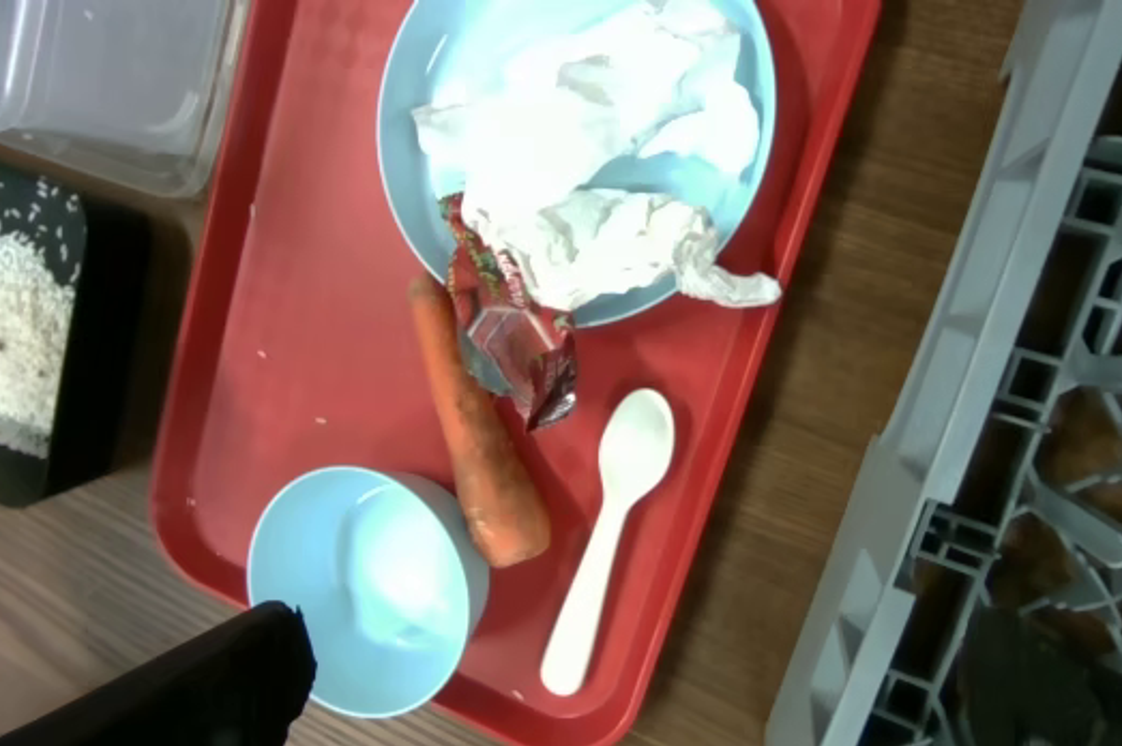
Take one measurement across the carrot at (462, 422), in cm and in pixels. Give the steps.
Physical size: about 12.9 cm
Endpoints: (412, 311), (525, 558)
Size in the image = sqrt((525 - 412)^2 + (558 - 311)^2) = 272 px
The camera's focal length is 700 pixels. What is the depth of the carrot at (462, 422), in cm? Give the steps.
Depth = focal length * physical size / size in the image = 700 * 12.9 / 272 = 33.2 cm
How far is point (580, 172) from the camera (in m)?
0.287
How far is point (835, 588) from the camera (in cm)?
27.7
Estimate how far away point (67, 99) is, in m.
0.307
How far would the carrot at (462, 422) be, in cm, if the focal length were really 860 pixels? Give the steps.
Depth = focal length * physical size / size in the image = 860 * 12.9 / 272 = 40.8 cm
